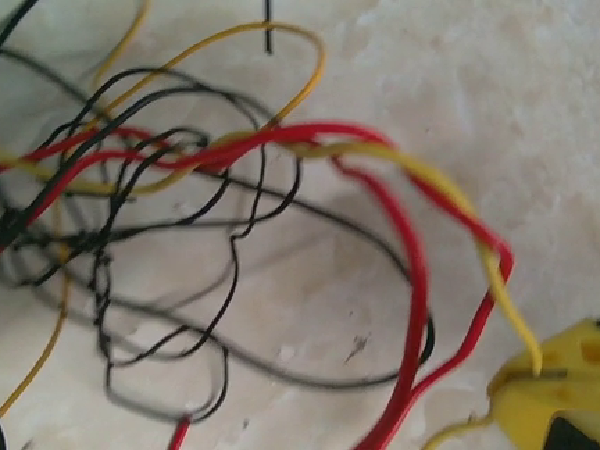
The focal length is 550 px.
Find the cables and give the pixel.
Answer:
[138,161]

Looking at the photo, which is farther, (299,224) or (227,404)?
(299,224)

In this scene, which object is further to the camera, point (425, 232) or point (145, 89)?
point (425, 232)

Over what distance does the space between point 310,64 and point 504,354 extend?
0.189m

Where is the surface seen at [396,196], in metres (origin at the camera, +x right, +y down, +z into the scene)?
(0.050, -0.015, 0.287)

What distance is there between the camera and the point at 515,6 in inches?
15.01

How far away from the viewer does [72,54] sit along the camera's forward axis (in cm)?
20.2

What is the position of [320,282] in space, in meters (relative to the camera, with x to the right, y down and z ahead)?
(0.009, 0.026, 0.247)

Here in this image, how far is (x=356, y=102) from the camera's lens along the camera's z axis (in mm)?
280

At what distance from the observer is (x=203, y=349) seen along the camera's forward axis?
21.0 cm

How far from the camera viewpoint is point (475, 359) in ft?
0.964

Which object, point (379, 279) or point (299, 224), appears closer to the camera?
point (299, 224)

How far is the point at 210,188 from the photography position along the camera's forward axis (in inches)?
8.84

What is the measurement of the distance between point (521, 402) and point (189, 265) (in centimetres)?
12.5

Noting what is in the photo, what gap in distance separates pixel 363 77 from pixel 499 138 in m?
0.108

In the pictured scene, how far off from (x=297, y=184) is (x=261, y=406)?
9.8 cm

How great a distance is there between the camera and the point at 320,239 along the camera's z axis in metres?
0.252

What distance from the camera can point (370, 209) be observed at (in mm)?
272
